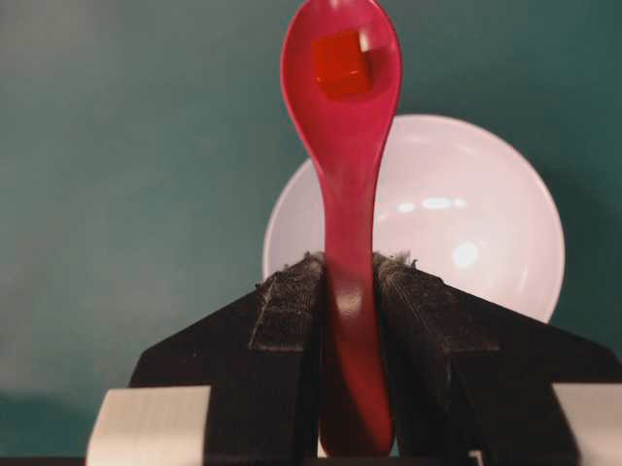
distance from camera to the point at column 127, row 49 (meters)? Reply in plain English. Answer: As far as I can tell, the point at column 127, row 49 is 0.51 m from the camera.
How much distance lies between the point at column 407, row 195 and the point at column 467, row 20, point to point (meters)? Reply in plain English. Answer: As the crow flies, the point at column 407, row 195 to the point at column 467, row 20 is 0.13 m.
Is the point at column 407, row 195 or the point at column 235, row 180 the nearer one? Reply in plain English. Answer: From the camera's viewpoint, the closer of the point at column 407, row 195 and the point at column 235, row 180 is the point at column 407, row 195.
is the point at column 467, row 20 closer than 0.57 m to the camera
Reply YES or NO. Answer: YES.
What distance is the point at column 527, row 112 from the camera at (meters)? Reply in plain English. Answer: The range from the camera to the point at column 527, row 112 is 0.39 m.
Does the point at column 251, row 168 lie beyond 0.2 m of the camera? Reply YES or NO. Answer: YES.
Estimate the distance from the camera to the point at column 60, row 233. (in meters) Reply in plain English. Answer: The point at column 60, row 233 lies at roughly 0.47 m from the camera.
